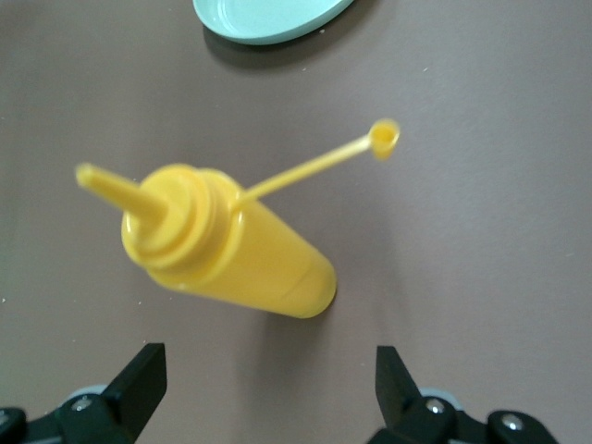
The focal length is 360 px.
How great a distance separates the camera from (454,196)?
0.776 feet

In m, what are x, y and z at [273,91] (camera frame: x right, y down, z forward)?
(-0.022, -0.119, 0.320)

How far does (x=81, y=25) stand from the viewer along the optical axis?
47.2cm

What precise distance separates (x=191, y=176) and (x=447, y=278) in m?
0.171

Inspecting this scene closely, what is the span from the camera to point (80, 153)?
388 millimetres

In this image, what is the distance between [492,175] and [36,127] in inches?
19.58

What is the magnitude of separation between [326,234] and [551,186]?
0.477ft

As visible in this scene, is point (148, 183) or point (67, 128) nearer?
point (148, 183)

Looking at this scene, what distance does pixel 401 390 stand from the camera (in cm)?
11.4

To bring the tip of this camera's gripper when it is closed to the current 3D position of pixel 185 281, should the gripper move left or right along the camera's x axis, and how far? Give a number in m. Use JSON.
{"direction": "left", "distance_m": 0.028}

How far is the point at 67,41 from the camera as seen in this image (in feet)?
1.549

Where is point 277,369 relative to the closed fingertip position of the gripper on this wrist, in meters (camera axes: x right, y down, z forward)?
(-0.004, 0.039, 0.077)

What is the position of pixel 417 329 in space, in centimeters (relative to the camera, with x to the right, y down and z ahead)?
(7.3, 6.5, 21.9)

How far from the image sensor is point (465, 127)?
24.9 centimetres

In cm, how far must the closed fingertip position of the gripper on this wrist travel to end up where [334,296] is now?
8.7

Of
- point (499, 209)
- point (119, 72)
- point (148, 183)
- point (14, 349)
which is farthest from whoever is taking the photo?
point (119, 72)

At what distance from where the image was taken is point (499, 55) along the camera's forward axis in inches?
10.12

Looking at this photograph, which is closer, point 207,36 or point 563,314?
point 563,314

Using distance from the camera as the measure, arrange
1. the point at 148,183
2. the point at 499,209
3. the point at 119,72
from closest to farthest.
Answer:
the point at 148,183, the point at 499,209, the point at 119,72

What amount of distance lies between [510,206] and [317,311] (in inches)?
5.46

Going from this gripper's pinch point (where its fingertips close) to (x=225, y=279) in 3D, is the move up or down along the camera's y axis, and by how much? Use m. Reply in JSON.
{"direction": "up", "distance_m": 0.039}

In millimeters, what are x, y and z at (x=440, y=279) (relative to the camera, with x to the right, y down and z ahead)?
(89, 35, 224)

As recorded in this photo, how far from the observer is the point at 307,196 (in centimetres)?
27.4

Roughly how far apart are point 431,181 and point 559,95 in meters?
0.099

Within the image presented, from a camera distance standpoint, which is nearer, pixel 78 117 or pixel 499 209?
pixel 499 209

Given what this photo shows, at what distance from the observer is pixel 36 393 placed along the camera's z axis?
1.003 ft

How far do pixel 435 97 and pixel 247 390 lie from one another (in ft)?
0.817
